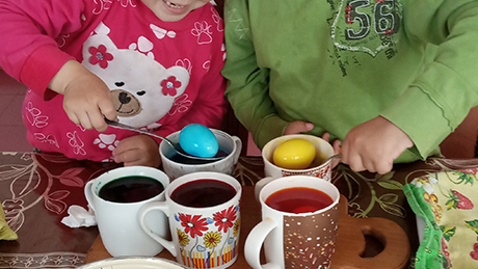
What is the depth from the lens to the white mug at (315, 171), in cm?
74.9
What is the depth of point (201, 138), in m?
0.772
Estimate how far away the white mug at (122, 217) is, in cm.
66.2
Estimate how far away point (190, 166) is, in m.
0.748
